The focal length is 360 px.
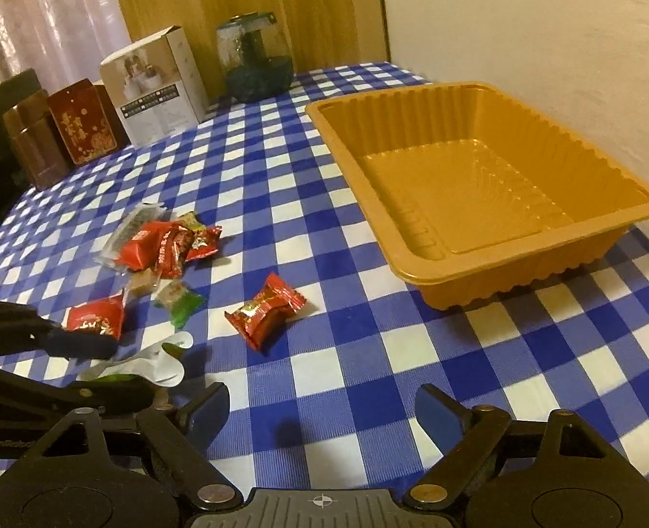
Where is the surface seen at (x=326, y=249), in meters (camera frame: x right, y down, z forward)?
(0.001, -0.011, 0.277)

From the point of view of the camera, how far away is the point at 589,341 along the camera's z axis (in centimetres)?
17.8

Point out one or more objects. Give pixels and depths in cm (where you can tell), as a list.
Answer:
- orange tray (493, 180): 31.4 cm
- green-wrapped sweet (180, 304): 24.8 cm
- larger red packet (95, 319): 23.5 cm
- blue-and-white checked tablecloth (362, 335): 21.4 cm
- white box (156, 92): 51.7 cm
- glass jar (255, 58)

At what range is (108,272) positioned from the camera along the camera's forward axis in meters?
0.318

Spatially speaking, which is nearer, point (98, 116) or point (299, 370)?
point (299, 370)

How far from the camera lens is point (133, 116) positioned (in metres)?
0.534

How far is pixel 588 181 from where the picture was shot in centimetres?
23.3

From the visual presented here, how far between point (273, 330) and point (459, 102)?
1.045 feet

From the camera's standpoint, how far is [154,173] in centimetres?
47.1

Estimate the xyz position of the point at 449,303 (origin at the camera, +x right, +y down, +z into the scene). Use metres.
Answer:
(0.075, 0.023, 0.208)

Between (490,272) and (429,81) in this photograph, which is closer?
(490,272)

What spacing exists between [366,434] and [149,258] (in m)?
0.235

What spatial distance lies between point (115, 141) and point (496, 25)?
2.148 feet

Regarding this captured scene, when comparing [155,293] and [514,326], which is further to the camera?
[155,293]

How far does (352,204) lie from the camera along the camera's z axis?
0.317 m

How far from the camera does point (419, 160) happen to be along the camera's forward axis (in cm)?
35.7

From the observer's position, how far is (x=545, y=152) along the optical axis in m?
0.278

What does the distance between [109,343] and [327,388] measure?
154mm
